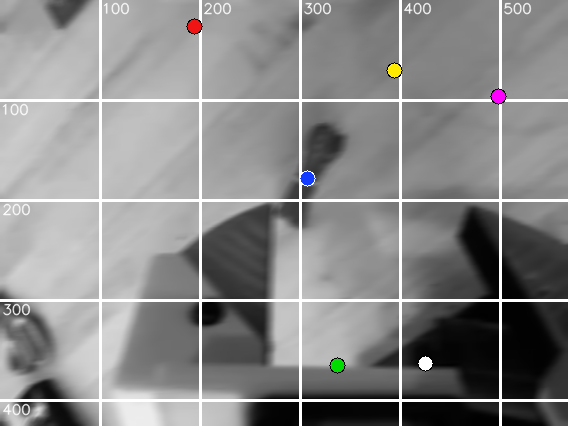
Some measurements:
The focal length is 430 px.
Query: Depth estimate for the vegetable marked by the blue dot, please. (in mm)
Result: 394 millimetres
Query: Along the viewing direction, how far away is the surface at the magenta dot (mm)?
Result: 371 millimetres
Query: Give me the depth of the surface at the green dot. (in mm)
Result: 397 millimetres
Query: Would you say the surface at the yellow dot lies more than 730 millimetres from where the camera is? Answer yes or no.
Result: no
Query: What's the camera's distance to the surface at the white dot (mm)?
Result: 368 millimetres
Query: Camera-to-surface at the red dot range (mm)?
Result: 479 millimetres
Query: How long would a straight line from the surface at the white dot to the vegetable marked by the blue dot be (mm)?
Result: 188 millimetres
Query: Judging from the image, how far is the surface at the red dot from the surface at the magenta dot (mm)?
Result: 319 millimetres
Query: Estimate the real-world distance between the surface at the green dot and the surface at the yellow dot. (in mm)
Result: 274 millimetres
